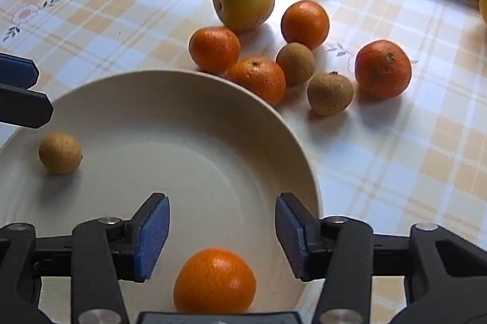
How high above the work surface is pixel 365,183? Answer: Its height is 0.0 cm.
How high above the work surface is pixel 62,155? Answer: Its height is 2.3 cm.
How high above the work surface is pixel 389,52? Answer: Its height is 3.2 cm.
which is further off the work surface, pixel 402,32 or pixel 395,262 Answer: Pixel 395,262 is higher.
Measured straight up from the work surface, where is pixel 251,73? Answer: It's 2.9 cm up.
